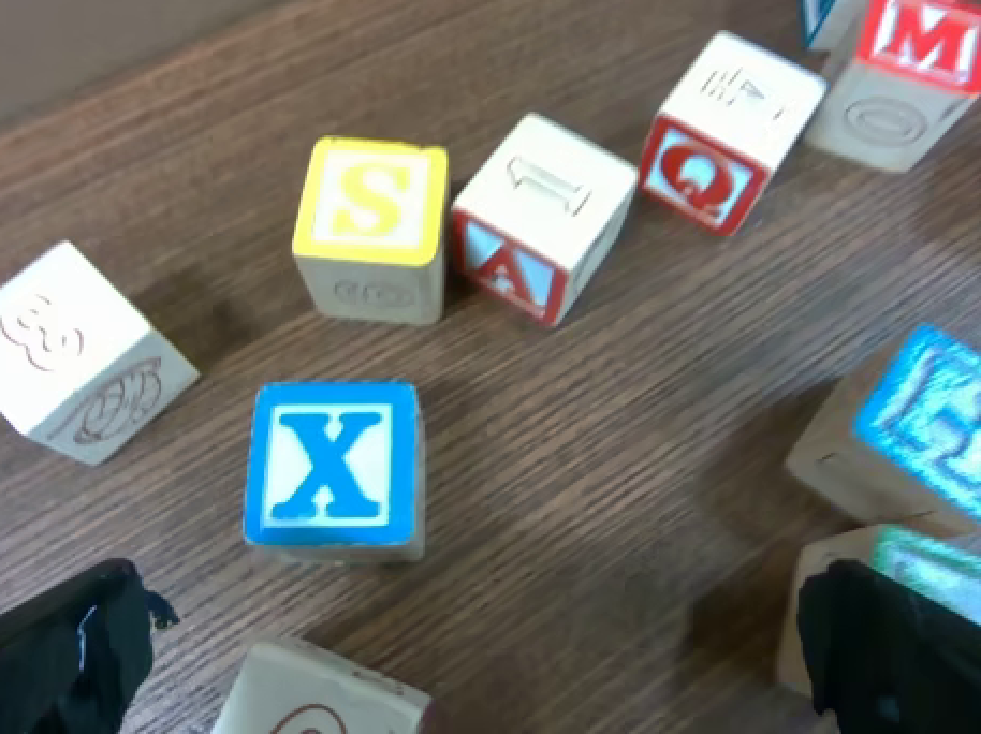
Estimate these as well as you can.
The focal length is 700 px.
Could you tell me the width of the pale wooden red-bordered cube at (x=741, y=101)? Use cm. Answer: around 2.9 centimeters
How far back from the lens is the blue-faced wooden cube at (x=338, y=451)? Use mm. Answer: around 126 millimeters
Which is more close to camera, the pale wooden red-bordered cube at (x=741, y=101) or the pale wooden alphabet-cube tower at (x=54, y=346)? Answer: the pale wooden alphabet-cube tower
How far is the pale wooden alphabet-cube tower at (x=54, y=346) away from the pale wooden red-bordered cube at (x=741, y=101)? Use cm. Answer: around 15.4 centimeters
